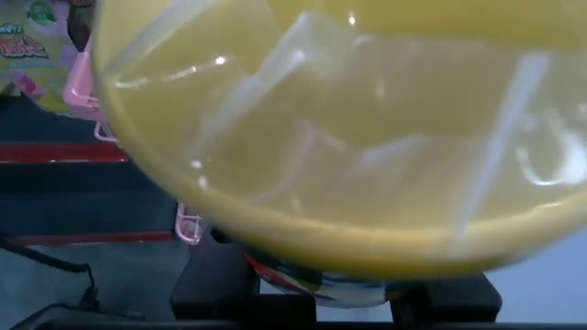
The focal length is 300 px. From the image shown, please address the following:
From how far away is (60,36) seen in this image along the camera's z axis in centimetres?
43.7

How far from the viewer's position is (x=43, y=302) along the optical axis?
879 mm

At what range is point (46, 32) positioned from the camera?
17.14 inches

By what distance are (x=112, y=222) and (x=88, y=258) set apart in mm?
167

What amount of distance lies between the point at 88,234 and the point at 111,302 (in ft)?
0.705

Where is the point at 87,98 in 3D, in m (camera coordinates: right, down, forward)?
(-0.223, -0.074, 0.330)

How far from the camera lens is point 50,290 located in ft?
2.857

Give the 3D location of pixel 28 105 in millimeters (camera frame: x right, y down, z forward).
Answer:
(-489, -112, 561)

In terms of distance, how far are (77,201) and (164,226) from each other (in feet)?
0.873

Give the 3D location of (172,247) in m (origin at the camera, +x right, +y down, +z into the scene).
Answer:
(-0.378, 0.261, 0.964)

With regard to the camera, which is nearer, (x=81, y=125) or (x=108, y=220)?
(x=81, y=125)

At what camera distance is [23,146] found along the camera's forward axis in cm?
53.3

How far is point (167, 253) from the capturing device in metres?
0.956

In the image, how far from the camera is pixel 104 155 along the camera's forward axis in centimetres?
56.1

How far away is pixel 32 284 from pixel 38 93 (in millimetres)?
666

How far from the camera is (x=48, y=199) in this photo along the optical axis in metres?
0.871

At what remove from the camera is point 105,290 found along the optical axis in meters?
0.894

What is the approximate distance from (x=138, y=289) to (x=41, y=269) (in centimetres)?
28.7

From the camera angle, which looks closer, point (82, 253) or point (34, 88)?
point (34, 88)
